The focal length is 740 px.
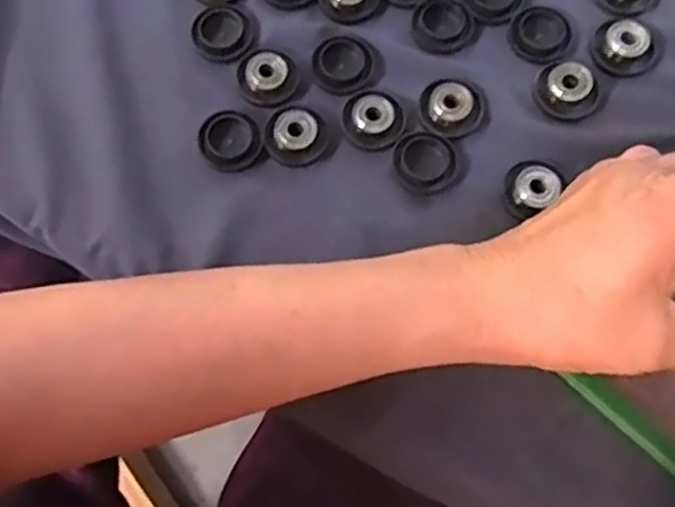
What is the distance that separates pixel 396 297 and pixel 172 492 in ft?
1.93

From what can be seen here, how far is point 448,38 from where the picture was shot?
0.41 m

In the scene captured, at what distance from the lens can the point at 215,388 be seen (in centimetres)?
28.2

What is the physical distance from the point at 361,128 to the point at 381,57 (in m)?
0.04

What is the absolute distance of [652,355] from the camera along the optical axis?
0.28 meters

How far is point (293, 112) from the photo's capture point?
0.38 m

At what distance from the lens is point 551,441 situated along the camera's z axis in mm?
349

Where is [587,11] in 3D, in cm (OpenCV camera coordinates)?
(13.6, -13.3, 41.3)

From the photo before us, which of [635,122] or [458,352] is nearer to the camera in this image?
[458,352]

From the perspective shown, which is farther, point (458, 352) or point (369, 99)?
point (369, 99)

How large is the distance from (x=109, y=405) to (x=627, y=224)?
0.646ft

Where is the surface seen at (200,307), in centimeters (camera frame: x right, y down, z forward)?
(-5.3, 2.1, 28.3)

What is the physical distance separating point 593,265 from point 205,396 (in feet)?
0.49

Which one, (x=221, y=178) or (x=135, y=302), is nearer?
(x=135, y=302)

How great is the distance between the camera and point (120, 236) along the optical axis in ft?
1.20

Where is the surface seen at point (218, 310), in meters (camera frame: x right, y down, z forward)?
(-0.046, 0.022, 0.283)

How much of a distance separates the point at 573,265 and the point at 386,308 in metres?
0.07

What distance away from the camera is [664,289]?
0.28 m

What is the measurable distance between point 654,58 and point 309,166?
0.19 meters

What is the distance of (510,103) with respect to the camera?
399 mm

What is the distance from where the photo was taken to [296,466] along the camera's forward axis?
0.42m
